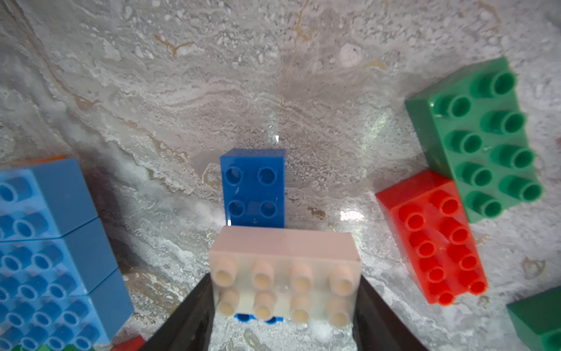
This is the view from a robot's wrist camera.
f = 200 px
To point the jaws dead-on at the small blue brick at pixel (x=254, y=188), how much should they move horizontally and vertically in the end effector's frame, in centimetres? 1.4 centimeters left; 3.7 centimeters up
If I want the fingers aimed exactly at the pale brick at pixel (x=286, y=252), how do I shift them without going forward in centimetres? 0.2 centimeters right; 2.3 centimeters up
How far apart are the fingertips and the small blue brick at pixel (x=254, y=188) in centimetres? Roughly 4.5 centimeters
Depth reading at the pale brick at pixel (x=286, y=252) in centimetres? Roughly 8.3 centimeters
